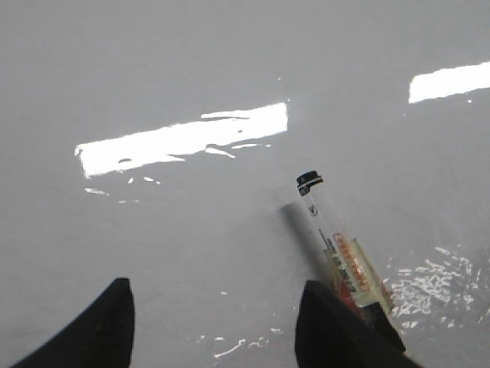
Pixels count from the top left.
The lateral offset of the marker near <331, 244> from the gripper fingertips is three inches right.
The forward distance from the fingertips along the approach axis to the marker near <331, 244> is four inches.
